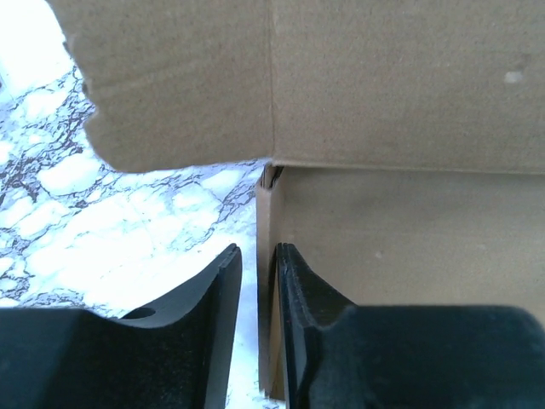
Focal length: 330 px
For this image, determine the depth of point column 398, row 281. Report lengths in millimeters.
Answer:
169 mm
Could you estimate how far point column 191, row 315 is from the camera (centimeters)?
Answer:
7 cm
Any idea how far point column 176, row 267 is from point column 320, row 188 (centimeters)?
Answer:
10 cm
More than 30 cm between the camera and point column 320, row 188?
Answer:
no
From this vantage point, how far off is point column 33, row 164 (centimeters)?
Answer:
20 cm
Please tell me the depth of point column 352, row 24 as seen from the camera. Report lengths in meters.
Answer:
0.07 m
